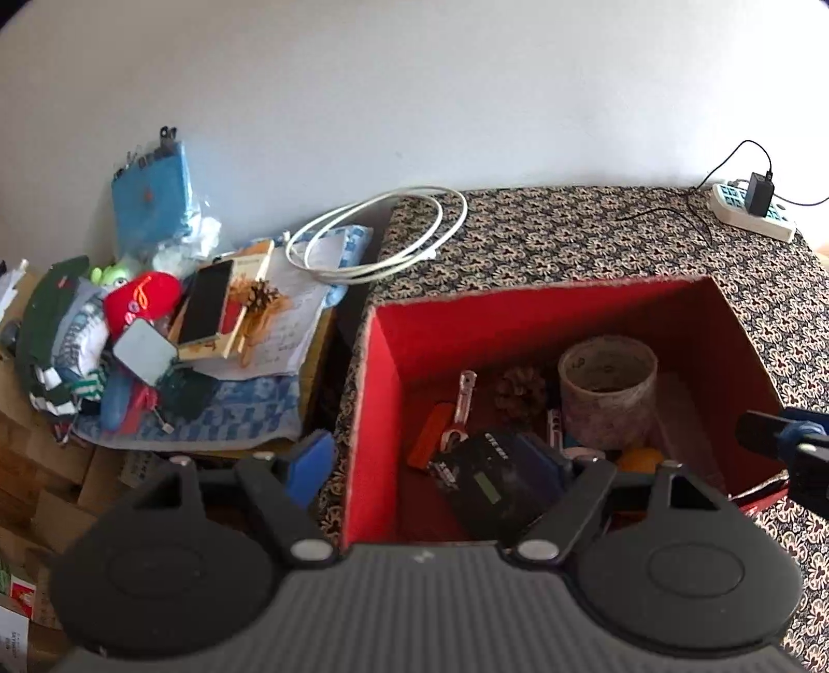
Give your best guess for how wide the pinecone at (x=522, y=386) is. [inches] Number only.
1.7
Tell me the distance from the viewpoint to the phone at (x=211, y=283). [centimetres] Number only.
52.7
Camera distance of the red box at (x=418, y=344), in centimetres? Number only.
31.9
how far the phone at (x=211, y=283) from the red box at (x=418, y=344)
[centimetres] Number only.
40.4
